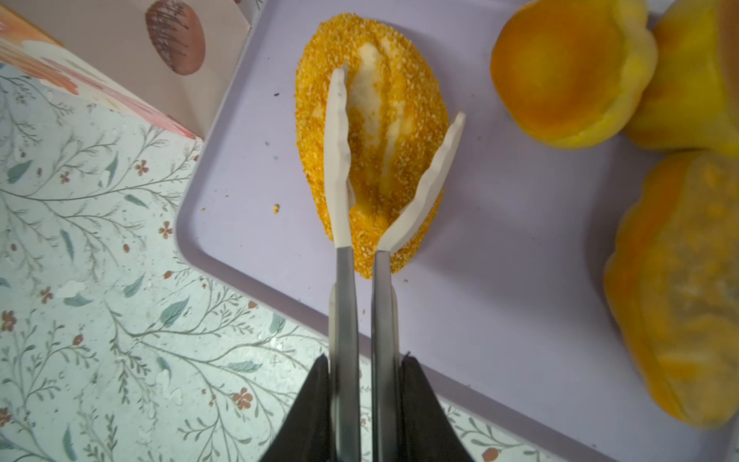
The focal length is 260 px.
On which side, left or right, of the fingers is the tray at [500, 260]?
right
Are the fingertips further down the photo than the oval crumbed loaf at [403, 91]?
yes
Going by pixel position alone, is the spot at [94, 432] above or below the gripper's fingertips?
below
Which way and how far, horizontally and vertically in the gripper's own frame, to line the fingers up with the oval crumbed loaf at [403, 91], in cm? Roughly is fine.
2 right, then 8 up
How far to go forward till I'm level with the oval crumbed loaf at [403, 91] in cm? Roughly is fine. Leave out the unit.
10
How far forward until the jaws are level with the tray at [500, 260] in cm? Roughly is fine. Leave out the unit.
9
